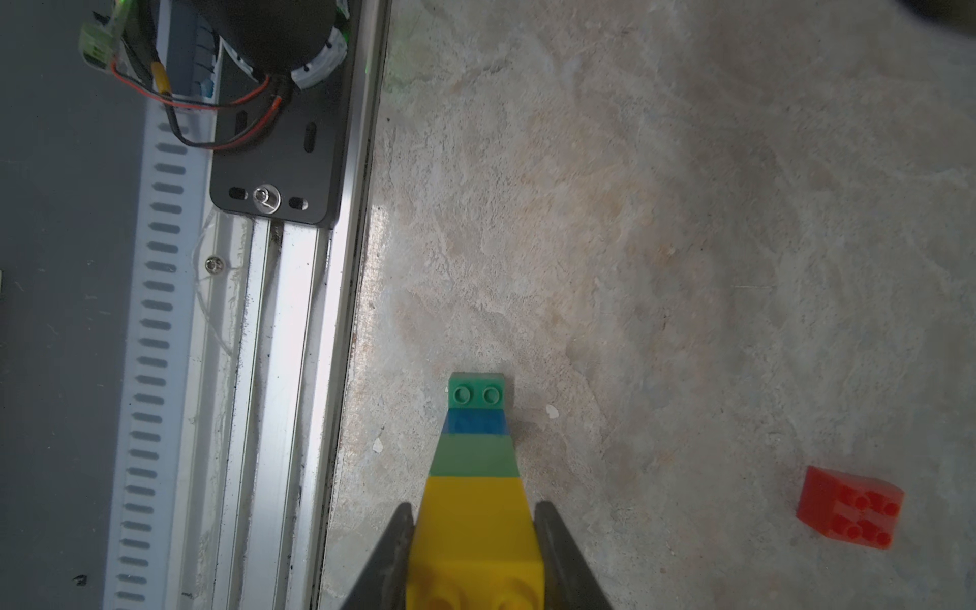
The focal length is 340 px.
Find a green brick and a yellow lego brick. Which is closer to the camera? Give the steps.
Green brick: pixel (476, 390), depth ≈ 19.1 cm
Yellow lego brick: pixel (476, 560), depth ≈ 7.5 cm
Depths: 7.5 < 19.1
Answer: yellow lego brick
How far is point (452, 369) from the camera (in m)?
0.212
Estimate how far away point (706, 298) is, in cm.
20.5
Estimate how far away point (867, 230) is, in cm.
20.0
